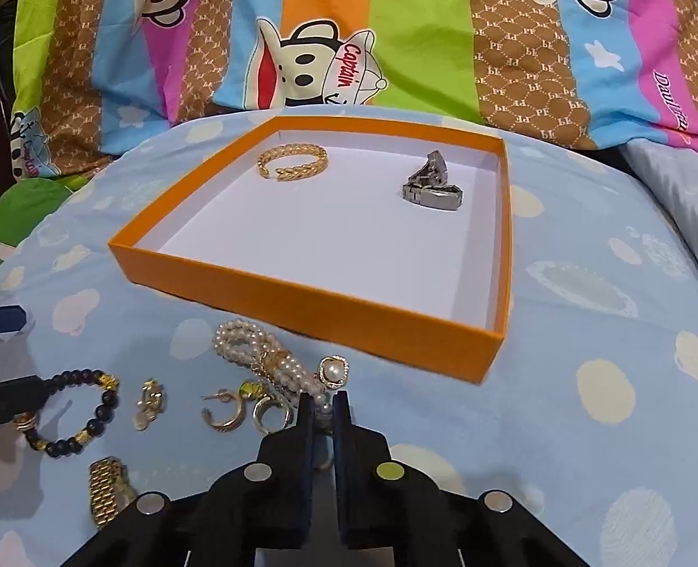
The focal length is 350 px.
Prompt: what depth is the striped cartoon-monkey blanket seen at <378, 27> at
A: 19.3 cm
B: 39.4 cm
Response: B

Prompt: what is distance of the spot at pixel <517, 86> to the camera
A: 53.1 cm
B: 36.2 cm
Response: B

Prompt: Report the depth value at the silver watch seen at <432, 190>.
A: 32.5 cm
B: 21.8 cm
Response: B

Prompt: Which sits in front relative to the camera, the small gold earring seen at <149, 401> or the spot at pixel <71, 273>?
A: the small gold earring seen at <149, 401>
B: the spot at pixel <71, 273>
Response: A

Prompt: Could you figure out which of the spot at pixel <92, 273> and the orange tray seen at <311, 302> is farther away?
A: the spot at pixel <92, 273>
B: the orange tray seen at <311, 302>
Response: A

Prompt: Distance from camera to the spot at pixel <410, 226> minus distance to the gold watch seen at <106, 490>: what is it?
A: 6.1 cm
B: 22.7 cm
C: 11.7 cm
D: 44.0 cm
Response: C

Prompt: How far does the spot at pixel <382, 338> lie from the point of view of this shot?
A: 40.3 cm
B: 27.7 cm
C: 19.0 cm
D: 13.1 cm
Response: D

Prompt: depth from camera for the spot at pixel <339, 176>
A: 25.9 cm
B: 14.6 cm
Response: A

